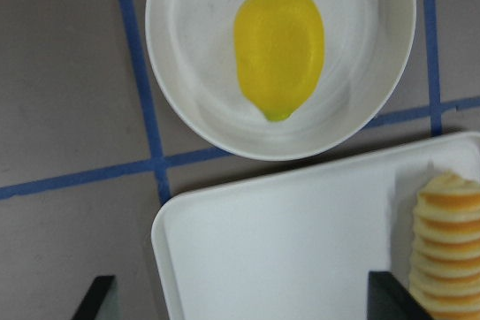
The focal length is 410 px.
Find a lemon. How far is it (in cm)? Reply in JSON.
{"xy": [279, 41], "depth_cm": 25.0}
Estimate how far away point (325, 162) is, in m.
0.35
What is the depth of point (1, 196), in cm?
32.4
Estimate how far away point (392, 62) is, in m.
0.31
